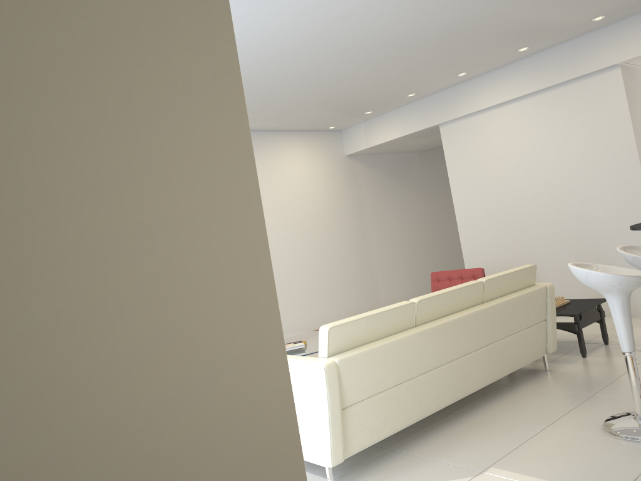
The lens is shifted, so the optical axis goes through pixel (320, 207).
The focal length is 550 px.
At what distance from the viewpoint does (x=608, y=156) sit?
20.4 ft

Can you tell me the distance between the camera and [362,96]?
24.0ft

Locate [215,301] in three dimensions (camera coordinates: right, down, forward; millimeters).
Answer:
(-193, 172, 1017)

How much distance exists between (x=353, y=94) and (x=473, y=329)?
157 inches

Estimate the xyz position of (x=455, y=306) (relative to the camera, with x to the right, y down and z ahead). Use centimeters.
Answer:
(97, 71, 397)

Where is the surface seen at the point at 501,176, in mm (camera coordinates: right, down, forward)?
(2369, -411, 7244)

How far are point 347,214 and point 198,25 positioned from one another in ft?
26.7

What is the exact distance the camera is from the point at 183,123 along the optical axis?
3.38ft

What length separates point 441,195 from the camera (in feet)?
35.4

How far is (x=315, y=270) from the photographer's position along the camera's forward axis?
8569 millimetres

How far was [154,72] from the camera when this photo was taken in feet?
3.31

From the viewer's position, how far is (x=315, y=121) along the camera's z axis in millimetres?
8361

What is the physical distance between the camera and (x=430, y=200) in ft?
34.7

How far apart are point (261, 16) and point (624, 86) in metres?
4.14

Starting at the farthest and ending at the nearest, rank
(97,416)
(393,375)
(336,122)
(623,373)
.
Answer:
(336,122) → (623,373) → (393,375) → (97,416)

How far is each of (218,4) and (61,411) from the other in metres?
0.80

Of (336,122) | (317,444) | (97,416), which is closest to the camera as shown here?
(97,416)

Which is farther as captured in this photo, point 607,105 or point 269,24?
point 607,105

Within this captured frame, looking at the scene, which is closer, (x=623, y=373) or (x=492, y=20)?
(x=623, y=373)

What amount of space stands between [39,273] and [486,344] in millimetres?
3749

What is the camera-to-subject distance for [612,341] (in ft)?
17.5

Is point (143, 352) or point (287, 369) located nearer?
point (143, 352)

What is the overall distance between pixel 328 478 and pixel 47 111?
2871mm
